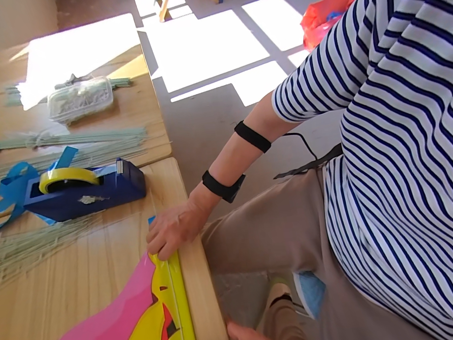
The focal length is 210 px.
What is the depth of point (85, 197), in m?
0.401
